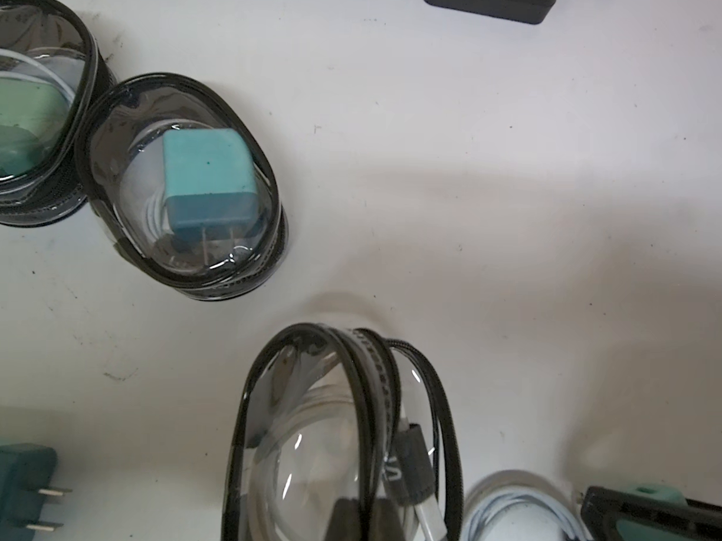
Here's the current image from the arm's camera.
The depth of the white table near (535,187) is 242mm.
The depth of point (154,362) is 192mm.
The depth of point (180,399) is 188mm.
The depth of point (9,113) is 187mm.
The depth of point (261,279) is 203mm.
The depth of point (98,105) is 188mm.
